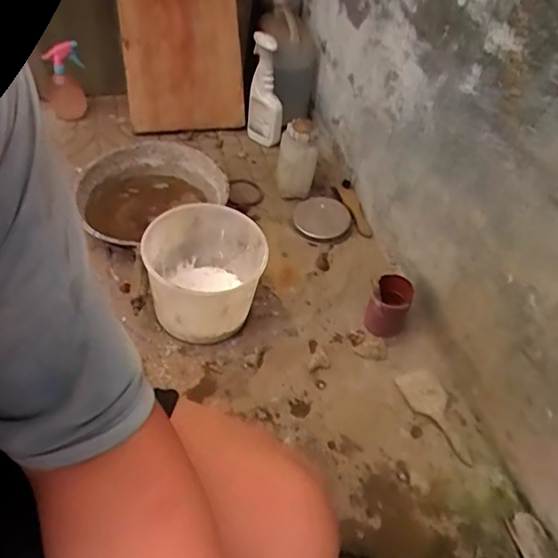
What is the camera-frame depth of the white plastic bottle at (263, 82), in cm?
141.3
